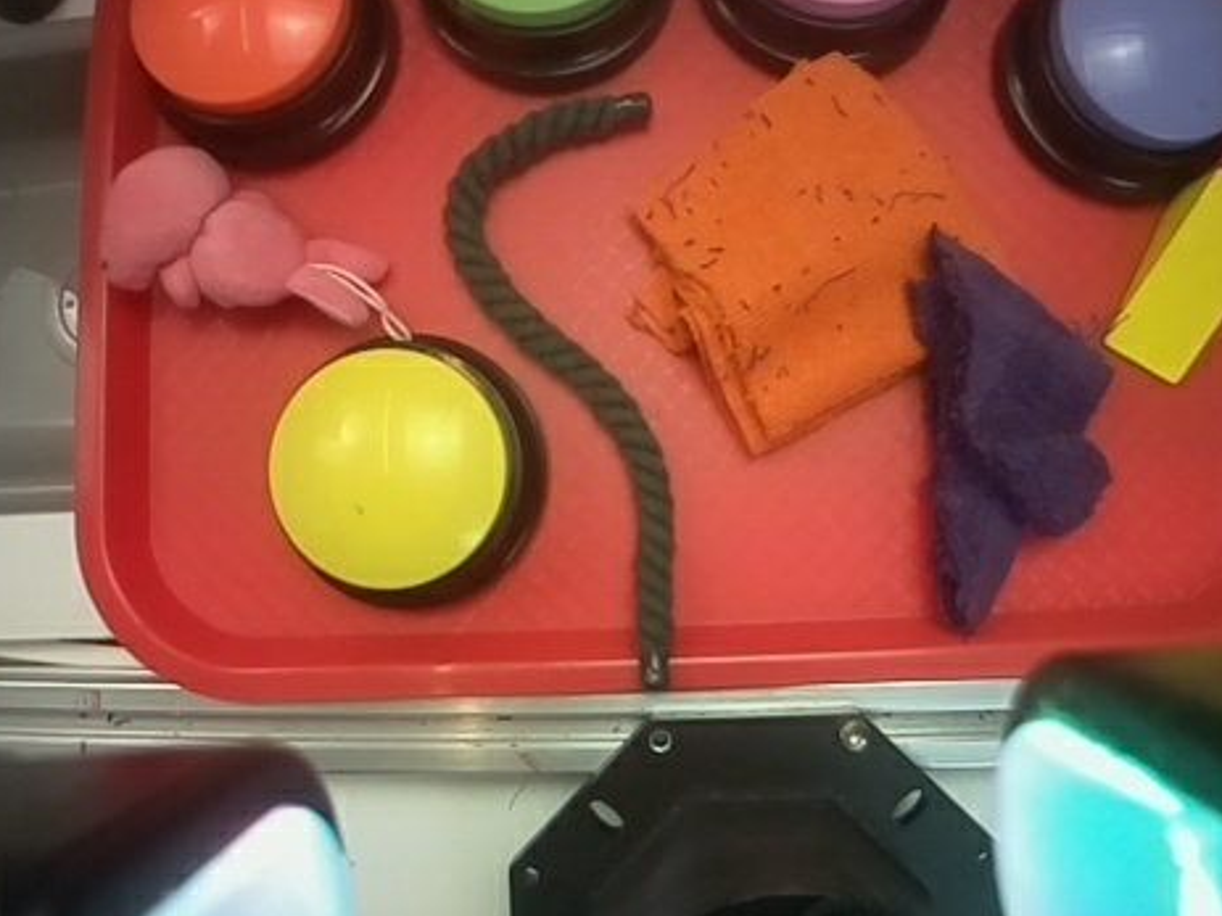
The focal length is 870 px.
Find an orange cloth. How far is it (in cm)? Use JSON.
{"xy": [793, 233], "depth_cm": 26.7}
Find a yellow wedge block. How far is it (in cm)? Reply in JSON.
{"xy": [1220, 228], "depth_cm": 27.9}
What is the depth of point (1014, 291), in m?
0.263
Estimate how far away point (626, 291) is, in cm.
29.3
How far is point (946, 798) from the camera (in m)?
0.270
